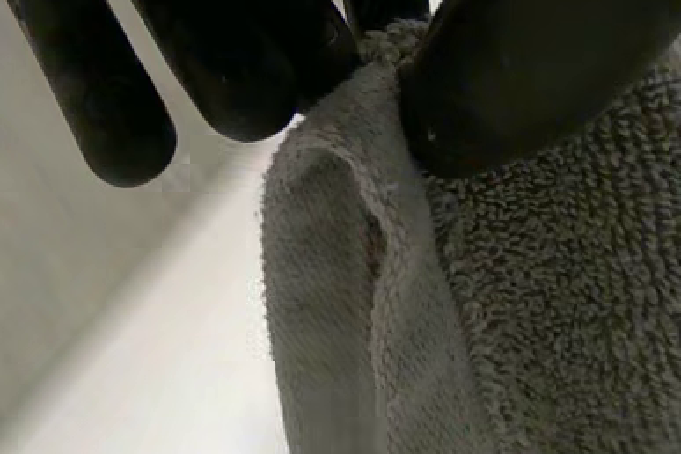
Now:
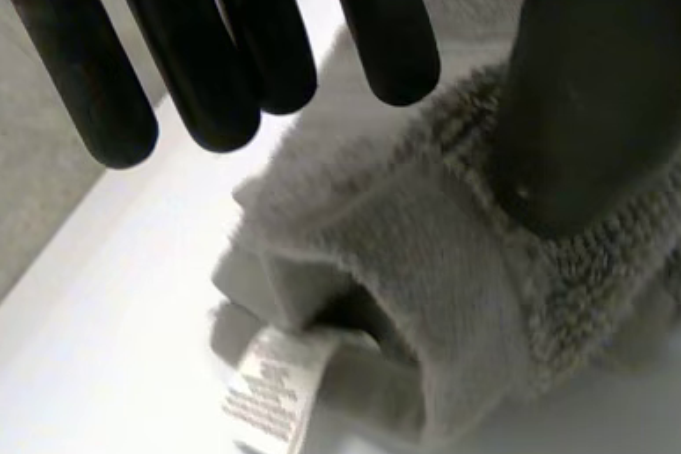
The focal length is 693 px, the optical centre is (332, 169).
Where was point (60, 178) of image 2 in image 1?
[115, 255]
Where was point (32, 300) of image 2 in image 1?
[88, 384]
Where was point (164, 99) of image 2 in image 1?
[221, 178]
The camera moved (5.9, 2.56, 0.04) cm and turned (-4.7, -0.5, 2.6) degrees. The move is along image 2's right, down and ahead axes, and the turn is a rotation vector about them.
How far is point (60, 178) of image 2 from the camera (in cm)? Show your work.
In image 1: (115, 255)
Lens distortion: small
Corrected for the turn = (115, 255) rotated by (4.7, 0.5, -2.6) degrees = (126, 207)
Shift in x = 126 - 60 = 66 px
Pixels from centre = 126 - 332 = -206 px
Depth = (focal length · move right - pixels from centre · move ahead) / shift = (693 · 5.9 - (-206) · 0.04) / 66 = (4088.7 - (-8.24)) / 66 = 4096.94 / 66 = 62.1 cm
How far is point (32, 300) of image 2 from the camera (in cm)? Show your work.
In image 1: (88, 384)
Lens distortion: small
Corrected for the turn = (88, 384) rotated by (4.7, 0.5, -2.6) degrees = (109, 333)
Shift in x = 109 - 32 = 77 px
Pixels from centre = 109 - 332 = -223 px
Depth = (focal length · move right - pixels from centre · move ahead) / shift = (693 · 5.9 - (-223) · 0.04) / 77 = (4088.7 - (-8.92)) / 77 = 4097.62 / 77 = 53.2 cm
